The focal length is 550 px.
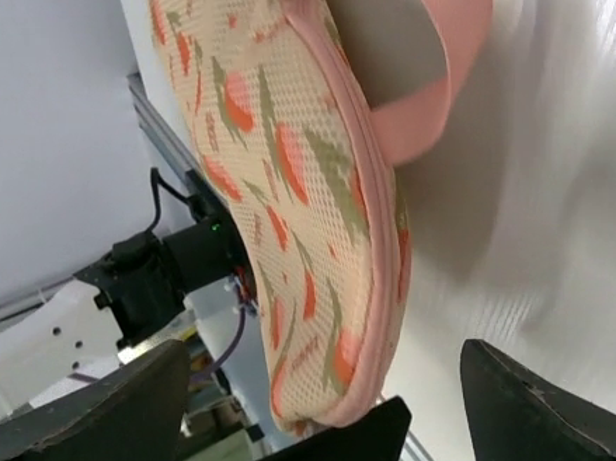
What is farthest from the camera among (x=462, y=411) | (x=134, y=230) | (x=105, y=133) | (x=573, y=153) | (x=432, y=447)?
(x=134, y=230)

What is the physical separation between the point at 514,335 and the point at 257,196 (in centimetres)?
12.4

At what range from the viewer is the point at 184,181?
664 mm

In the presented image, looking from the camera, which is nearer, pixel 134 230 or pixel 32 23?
pixel 32 23

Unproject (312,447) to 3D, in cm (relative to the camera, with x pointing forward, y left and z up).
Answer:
(22.2, -0.2, -9.0)

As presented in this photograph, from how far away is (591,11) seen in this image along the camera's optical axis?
0.14 m

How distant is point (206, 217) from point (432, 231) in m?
0.36

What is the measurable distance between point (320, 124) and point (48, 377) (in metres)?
0.38

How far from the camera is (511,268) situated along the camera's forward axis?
0.21 metres

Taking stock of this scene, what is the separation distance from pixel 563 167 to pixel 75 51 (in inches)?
26.36

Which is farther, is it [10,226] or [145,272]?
[10,226]

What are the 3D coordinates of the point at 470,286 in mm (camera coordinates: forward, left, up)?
(237, -71, -25)

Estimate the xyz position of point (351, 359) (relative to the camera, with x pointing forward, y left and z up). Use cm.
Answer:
(18.1, -1.5, -4.3)

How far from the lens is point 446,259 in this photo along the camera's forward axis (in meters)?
0.24

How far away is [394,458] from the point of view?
0.757 ft

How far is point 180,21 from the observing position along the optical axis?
29.0cm

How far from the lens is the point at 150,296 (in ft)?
1.66

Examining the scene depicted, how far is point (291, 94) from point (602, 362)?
14.1 cm

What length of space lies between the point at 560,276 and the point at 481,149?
0.175 feet

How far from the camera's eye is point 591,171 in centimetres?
15.9

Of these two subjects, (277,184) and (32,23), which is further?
(32,23)

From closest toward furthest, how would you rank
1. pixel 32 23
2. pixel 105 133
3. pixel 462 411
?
pixel 462 411
pixel 32 23
pixel 105 133

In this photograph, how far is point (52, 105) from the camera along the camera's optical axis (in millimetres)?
720
